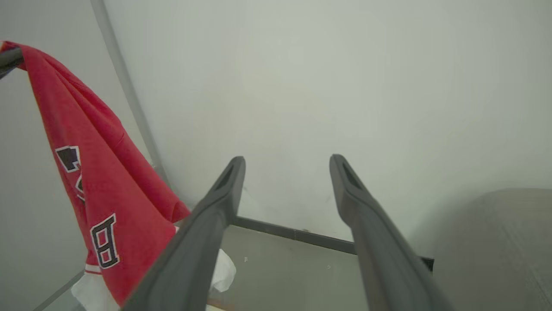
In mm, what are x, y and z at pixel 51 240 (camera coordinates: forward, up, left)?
(507, -216, 562)

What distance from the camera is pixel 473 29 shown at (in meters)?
0.316

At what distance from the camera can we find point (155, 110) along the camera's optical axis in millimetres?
687

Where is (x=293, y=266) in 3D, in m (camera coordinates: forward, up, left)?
(0.626, -0.330, -0.055)

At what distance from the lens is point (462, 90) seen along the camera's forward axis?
35.6 cm

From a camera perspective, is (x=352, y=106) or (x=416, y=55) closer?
(x=416, y=55)

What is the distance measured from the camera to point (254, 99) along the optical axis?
52.8 centimetres

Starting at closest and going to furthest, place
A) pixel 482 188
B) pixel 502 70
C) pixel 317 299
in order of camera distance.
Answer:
pixel 502 70, pixel 482 188, pixel 317 299

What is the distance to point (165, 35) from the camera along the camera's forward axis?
54.3cm

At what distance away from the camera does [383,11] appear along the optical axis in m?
0.353

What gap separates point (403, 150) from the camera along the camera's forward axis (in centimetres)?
44.1

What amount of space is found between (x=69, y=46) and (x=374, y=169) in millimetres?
799

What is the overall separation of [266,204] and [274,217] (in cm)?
5.4

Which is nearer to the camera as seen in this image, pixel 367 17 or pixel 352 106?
pixel 367 17

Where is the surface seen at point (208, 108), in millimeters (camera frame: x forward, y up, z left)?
(600, 129, 189)

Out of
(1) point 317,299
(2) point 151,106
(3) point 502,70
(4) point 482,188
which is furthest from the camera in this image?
(2) point 151,106

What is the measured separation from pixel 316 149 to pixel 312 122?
6.8cm

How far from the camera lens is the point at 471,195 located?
1.387ft

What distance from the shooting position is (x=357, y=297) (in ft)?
1.730

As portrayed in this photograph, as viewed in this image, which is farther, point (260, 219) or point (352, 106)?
point (260, 219)

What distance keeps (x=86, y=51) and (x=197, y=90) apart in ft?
0.995

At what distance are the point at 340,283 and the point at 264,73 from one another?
1.878ft

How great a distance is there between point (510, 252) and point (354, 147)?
0.963 feet
